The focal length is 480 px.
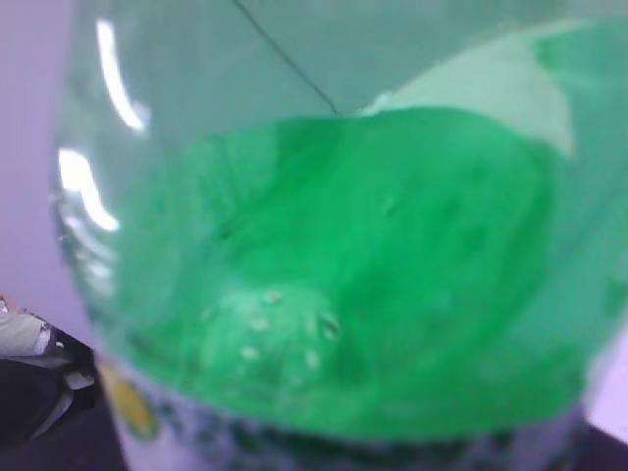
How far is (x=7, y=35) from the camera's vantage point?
0.36 meters

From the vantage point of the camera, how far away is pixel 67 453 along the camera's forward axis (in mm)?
63

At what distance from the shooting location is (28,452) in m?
0.06

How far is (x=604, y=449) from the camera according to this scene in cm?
6.7
